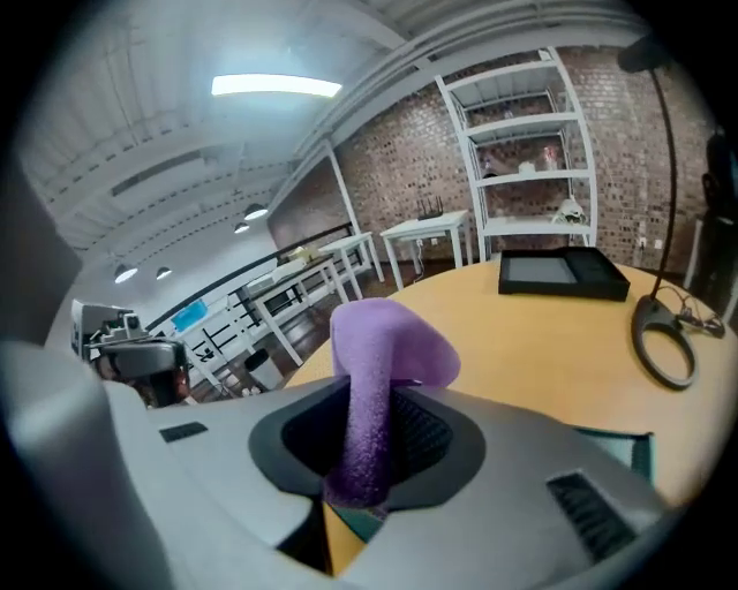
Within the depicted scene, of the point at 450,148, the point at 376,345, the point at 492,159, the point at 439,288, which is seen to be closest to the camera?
the point at 376,345

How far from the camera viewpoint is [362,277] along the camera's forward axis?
3.014m

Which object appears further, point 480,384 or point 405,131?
point 405,131

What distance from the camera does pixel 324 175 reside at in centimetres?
303.2

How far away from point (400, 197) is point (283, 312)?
246.3cm

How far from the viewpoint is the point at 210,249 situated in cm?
374.0

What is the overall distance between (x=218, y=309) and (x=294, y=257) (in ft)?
3.014

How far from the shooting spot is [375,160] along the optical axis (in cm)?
226.0

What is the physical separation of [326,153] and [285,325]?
10.060 ft

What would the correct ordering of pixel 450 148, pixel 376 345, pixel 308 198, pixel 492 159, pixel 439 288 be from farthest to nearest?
pixel 308 198 → pixel 450 148 → pixel 492 159 → pixel 439 288 → pixel 376 345

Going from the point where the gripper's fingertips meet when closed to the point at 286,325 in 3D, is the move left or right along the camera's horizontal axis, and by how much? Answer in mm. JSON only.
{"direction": "left", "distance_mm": 1182}

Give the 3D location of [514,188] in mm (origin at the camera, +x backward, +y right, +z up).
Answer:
(-1338, 1506, 1068)

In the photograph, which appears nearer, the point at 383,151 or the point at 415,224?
the point at 415,224

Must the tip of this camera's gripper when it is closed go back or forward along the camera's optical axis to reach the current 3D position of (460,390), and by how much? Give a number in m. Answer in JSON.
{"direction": "forward", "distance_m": 0.094}

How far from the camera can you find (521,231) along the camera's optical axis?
108.1 centimetres

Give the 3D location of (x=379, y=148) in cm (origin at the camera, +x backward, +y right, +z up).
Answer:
(-209.6, 14.6, 206.5)

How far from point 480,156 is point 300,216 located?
4285 millimetres

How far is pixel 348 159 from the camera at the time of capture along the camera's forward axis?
2525 millimetres

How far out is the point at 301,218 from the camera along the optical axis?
14.208ft

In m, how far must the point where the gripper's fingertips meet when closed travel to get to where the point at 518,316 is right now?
0.329

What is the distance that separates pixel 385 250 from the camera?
3.061 m

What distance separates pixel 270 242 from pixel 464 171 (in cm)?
546.3

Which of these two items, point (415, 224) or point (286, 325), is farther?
point (286, 325)

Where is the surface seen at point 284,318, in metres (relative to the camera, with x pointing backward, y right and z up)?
(-2.425, -1.273, -0.411)

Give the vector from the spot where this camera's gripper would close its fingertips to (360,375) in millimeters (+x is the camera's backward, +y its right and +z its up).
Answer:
(18, 2, 7)

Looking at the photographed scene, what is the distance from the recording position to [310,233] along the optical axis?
4.392m

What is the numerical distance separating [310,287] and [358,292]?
119.7cm
